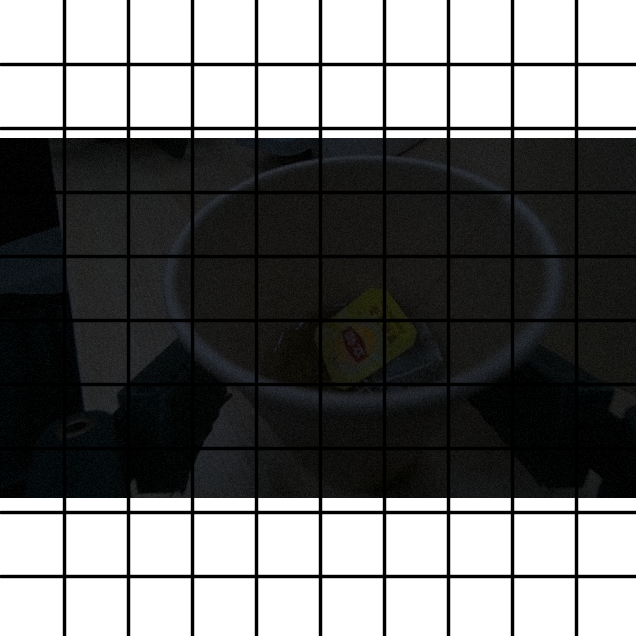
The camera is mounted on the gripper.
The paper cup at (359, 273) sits ten centimetres from the camera.
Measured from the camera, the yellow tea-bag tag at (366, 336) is ten centimetres away.
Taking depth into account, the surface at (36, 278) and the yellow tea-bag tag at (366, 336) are one hundred sixty-five centimetres apart.
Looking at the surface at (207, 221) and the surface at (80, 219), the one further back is the surface at (80, 219).
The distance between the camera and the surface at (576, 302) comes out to twelve centimetres.
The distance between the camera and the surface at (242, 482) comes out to eleven centimetres.
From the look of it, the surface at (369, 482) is eight centimetres from the camera.
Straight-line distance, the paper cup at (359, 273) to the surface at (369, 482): six centimetres.
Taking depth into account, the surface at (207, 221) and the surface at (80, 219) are twenty-four centimetres apart.
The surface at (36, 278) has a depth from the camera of one hundred twenty-eight centimetres.
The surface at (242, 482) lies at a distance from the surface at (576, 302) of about fourteen centimetres.
